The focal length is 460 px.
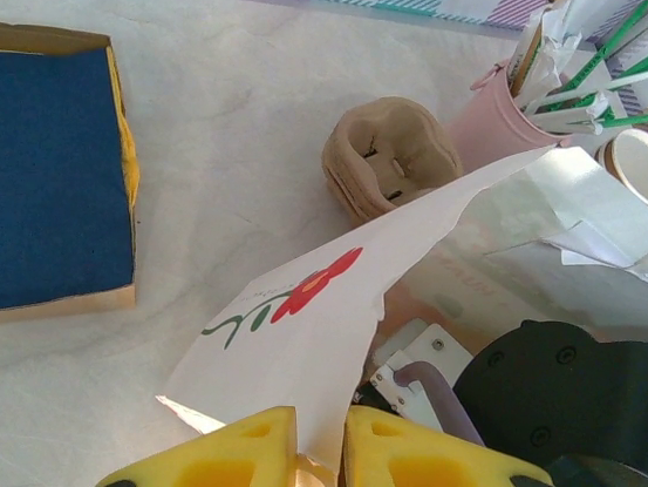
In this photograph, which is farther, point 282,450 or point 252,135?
point 252,135

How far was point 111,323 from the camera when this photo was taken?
0.34 m

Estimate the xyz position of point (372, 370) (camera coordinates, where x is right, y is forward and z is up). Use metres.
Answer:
(0.024, 0.230, -0.063)

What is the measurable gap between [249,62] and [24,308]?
0.31 metres

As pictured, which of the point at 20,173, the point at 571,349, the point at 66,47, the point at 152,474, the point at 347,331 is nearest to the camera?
the point at 152,474

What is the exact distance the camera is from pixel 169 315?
355 millimetres

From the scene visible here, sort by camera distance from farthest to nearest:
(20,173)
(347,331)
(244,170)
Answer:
(244,170)
(20,173)
(347,331)

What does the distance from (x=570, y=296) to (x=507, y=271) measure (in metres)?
0.02

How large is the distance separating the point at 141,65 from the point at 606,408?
1.454 ft

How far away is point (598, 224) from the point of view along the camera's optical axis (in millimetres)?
149

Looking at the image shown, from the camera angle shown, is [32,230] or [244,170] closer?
[32,230]

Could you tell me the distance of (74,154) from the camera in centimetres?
33.5

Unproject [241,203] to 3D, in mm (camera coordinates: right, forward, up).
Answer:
(-73, 411, 35)

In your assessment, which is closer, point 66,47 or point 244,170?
point 66,47

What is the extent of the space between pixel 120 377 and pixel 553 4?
1.381 ft

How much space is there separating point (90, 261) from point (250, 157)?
0.18 meters

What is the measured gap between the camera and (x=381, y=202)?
0.36 m

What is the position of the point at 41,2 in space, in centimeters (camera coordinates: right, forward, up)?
(-25.4, 41.1, 21.6)

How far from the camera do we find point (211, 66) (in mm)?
452

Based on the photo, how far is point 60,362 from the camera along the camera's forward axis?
1.040ft

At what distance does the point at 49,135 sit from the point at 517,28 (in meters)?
0.65

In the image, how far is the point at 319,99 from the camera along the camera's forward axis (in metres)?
0.48

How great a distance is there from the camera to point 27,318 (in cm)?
31.1
